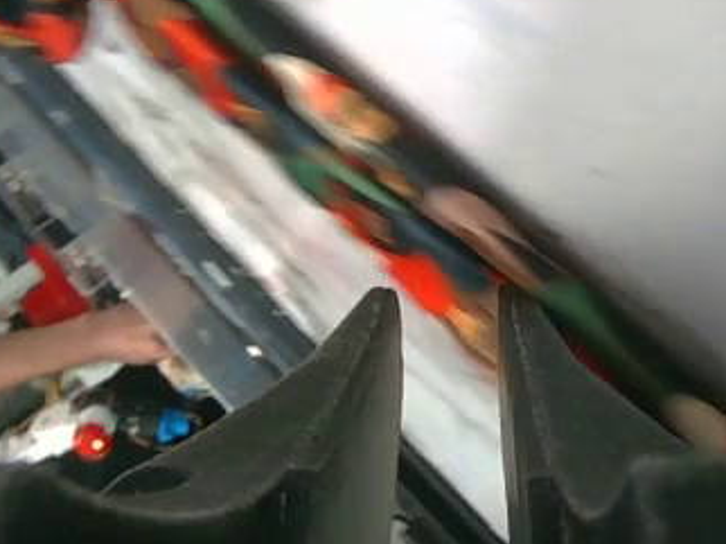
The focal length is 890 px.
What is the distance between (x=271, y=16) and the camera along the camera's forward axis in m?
0.162

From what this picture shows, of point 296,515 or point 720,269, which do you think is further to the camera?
point 720,269

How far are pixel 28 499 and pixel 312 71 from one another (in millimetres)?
124

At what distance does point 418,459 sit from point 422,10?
258 millimetres

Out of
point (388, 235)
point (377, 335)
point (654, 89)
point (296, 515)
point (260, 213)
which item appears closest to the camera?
point (296, 515)

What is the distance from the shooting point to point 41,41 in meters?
0.212

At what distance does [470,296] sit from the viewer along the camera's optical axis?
0.158 m

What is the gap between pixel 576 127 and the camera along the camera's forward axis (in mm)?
110

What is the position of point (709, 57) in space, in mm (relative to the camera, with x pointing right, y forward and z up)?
(34, 83, 21)

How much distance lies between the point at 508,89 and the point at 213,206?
0.225 m

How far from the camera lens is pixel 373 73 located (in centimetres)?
14.6

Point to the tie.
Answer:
[323, 104]

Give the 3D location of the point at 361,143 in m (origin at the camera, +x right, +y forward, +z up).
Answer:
(0.000, 0.151, 0.022)

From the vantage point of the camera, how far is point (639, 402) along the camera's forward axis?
13.5 centimetres

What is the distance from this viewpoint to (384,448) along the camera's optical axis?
0.126 m

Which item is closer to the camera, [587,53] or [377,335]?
[587,53]

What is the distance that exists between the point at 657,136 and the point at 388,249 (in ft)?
0.255

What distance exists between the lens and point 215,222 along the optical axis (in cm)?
34.5
